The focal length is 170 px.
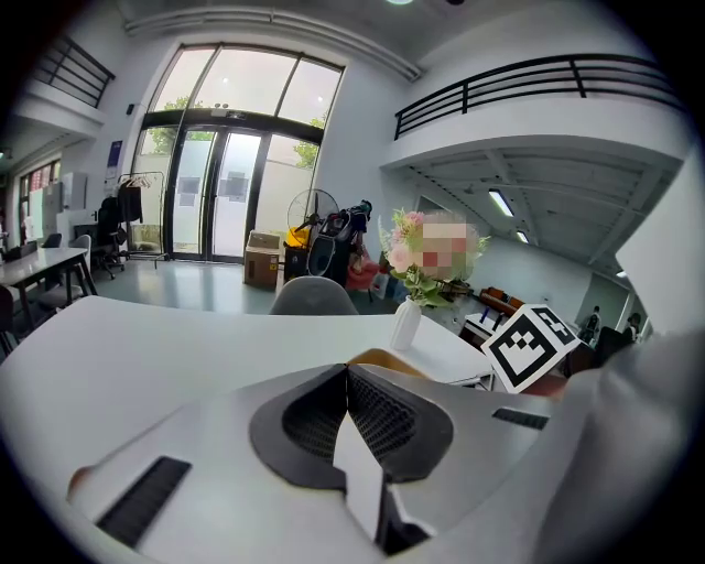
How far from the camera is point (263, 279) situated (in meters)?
2.297

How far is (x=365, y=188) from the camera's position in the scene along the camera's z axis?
9.791 feet

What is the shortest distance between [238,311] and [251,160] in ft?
8.469

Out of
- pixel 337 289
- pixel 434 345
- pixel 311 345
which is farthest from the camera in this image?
pixel 337 289

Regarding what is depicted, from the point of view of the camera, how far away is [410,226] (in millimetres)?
241

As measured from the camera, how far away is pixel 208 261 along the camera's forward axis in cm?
255.8

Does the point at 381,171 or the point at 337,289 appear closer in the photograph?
the point at 337,289

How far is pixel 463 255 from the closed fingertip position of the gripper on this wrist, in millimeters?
226

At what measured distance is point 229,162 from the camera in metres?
2.131

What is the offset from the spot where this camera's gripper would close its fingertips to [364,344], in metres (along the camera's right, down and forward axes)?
(0.027, 0.098, 0.273)

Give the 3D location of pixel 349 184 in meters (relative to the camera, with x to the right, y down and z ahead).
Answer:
(0.008, -1.820, 2.852)

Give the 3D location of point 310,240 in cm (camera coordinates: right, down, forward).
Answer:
(-59.3, -61.7, 243.3)

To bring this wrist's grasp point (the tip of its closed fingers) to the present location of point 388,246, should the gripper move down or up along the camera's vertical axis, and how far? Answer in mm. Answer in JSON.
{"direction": "up", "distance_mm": 110}

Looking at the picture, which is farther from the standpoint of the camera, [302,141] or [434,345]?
[302,141]

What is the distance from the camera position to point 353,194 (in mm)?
2943

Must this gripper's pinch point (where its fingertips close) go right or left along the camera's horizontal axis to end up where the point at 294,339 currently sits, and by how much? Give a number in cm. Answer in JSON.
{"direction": "left", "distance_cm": 12.9}

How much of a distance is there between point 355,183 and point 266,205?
66.99 inches

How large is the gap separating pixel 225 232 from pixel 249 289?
1381 mm

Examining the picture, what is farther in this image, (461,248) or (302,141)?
(302,141)

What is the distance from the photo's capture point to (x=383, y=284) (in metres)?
3.053

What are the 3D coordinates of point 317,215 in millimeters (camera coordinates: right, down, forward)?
(-435, -914, 2179)

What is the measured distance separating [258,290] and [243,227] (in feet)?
4.491

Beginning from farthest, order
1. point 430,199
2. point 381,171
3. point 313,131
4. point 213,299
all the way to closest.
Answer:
point 430,199, point 381,171, point 313,131, point 213,299

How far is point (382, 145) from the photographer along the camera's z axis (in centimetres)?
274.0

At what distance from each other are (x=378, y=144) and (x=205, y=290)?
3.854 meters

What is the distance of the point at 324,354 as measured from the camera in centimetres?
32.4

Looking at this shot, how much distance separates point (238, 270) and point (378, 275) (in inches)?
100.20
